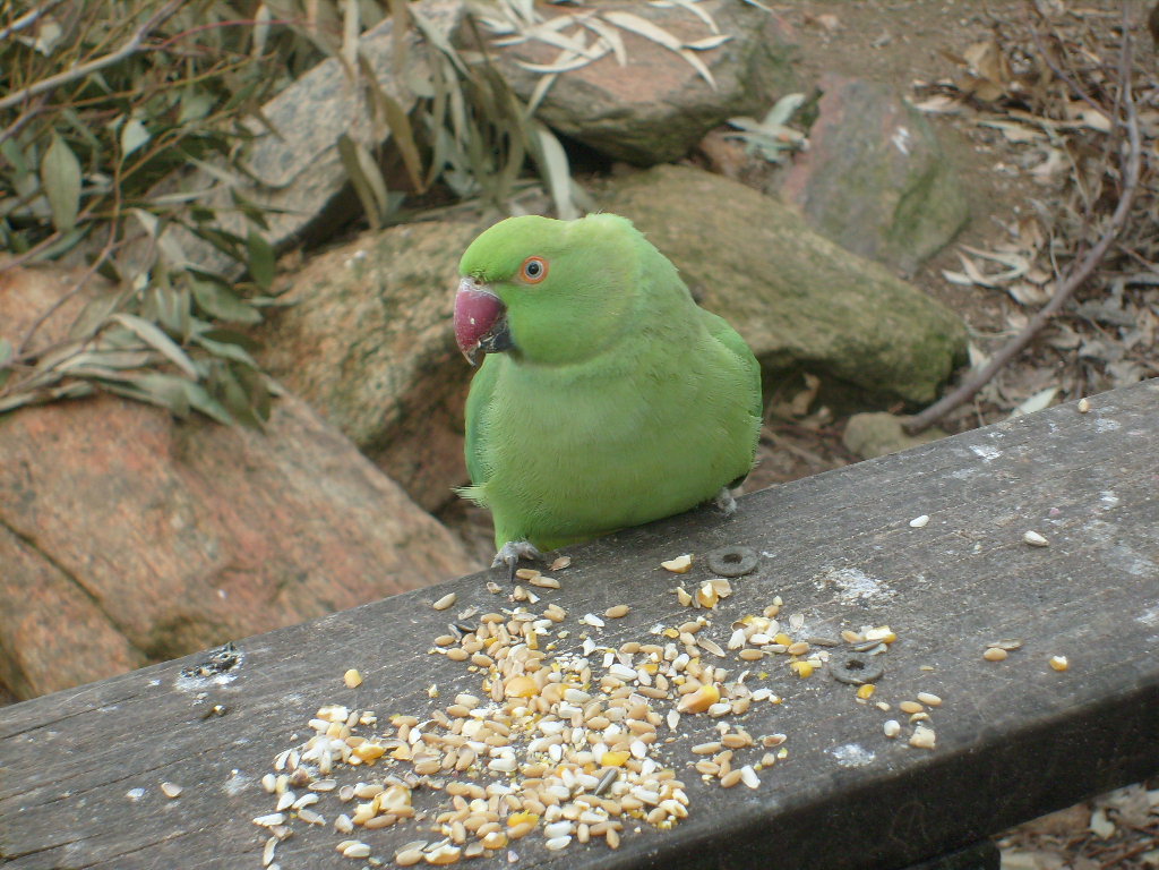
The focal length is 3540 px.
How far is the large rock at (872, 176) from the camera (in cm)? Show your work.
Edges: (808, 140), (969, 215)
Physical size: about 11.3 cm
Size in pixels = sqrt((969 - 808)^2 + (215 - 140)^2) = 178 px
Depth = focal length * physical size / size in pixels = 3540 * 11.3 / 178 = 224.7 cm
